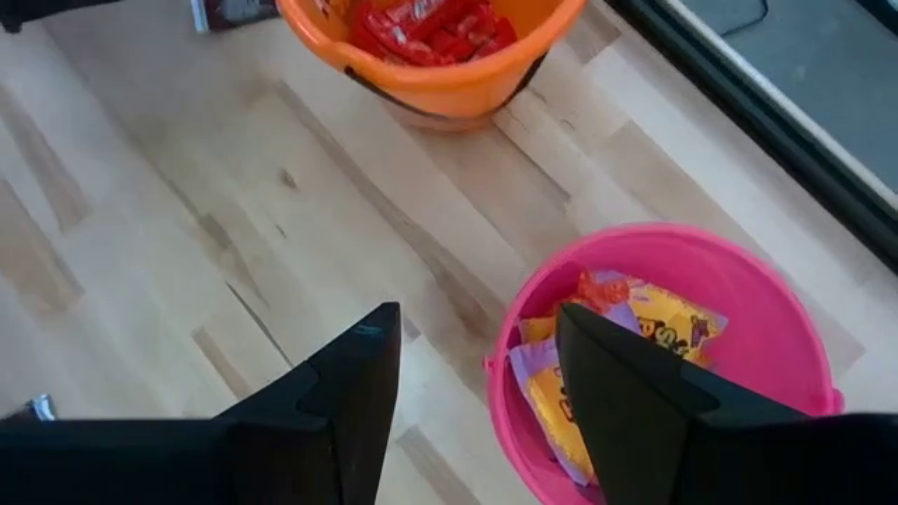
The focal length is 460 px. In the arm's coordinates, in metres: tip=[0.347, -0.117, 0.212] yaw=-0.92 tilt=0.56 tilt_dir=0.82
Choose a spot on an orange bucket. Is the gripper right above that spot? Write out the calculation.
Orange bucket: pixel (441, 97)
Spot straight below the gripper: (494, 332)
Offset right in the picture: about -0.024 m
Offset up in the picture: about 0.111 m
Picture right, in the arm's axes = (cos(yaw), sin(yaw)) = (cos(-0.92), sin(-0.92)) = (0.606, -0.796)
Picture up, in the arm's axes = (-sin(yaw), cos(yaw)) = (0.796, 0.606)
Move = offset right * picture right + offset up * picture up = -0.024 * (0.606, -0.796) + 0.111 * (0.796, 0.606) = (0.074, 0.086) m
Goal = tip + move = (0.347, -0.117) + (0.074, 0.086) = (0.421, -0.031) m
Length of the move = sqrt(0.074^2 + 0.086^2) = 0.113 m
Lined up (within 0.02 m)? 0.113 >= 0.02, so no
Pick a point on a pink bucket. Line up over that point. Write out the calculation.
Pink bucket: pixel (768, 355)
Spot straight below the gripper: (494, 332)
Offset right in the picture: about 0.134 m
Offset up in the picture: about -0.012 m
Picture right, in the arm's axes = (cos(yaw), sin(yaw)) = (cos(-0.92), sin(-0.92)) = (0.606, -0.796)
Picture up, in the arm's axes = (-sin(yaw), cos(yaw)) = (0.796, 0.606)
Move = offset right * picture right + offset up * picture up = 0.134 * (0.606, -0.796) + (-0.012) * (0.796, 0.606) = (0.072, -0.114) m
Goal = tip + move = (0.347, -0.117) + (0.072, -0.114) = (0.419, -0.231) m
Length of the move = sqrt(0.072^2 + (-0.114)^2) = 0.135 m
Lined up before the move (within 0.02 m)? 0.135 >= 0.02, so no
